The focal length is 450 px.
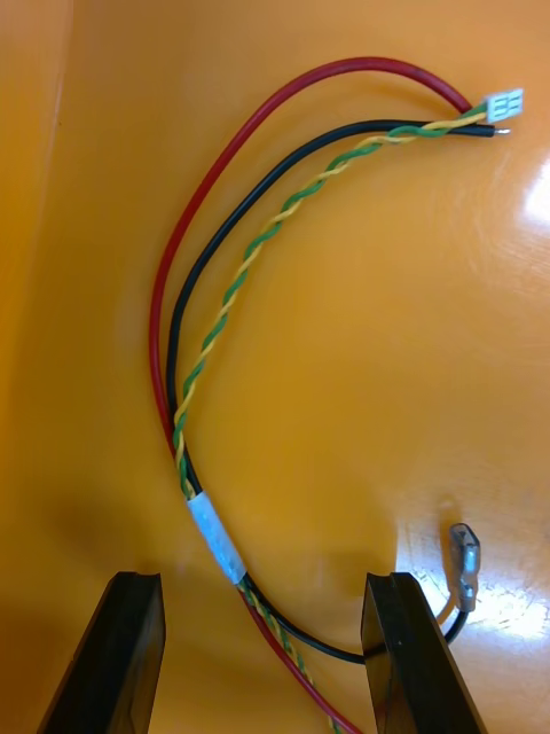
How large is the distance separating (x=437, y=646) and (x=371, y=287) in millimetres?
68

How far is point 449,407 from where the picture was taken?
94mm

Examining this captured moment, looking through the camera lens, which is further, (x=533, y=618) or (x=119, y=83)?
(x=533, y=618)

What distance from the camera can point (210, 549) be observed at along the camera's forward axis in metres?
0.10

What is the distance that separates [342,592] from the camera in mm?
107

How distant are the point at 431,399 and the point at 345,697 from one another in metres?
0.08

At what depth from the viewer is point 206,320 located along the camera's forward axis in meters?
0.09

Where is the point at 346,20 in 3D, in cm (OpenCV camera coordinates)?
(1.4, -5.8, 7.4)

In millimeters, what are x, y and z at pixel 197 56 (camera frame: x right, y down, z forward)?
(-11, -53, 76)

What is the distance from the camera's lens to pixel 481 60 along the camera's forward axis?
76mm

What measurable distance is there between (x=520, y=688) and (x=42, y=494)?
12.8 centimetres

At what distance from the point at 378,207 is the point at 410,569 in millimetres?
81

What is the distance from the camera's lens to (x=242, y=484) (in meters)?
0.10

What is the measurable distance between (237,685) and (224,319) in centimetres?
9.5

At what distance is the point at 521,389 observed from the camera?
9.3 centimetres

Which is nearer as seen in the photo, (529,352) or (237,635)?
(529,352)

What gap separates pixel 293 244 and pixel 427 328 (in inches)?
1.22

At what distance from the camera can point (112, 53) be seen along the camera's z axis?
7.6cm

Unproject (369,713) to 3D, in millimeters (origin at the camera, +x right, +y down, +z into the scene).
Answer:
(28, 92, 118)

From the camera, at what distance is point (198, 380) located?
3.63 inches
